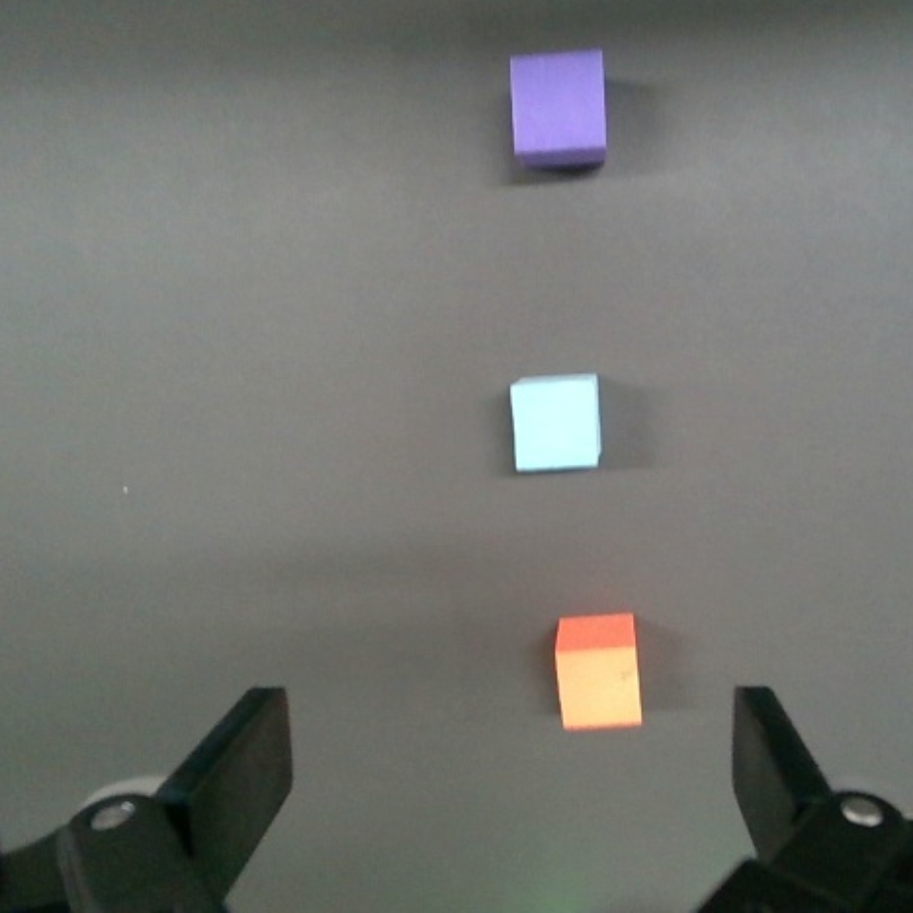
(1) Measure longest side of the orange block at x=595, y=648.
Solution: 8.4 centimetres
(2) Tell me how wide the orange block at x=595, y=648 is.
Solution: 5.9 centimetres
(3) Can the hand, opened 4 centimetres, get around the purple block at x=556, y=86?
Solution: no
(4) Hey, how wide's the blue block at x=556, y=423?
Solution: 5.9 centimetres
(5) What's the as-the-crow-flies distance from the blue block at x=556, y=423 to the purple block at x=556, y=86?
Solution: 22.1 centimetres
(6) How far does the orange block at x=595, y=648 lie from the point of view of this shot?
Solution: 57.0 centimetres
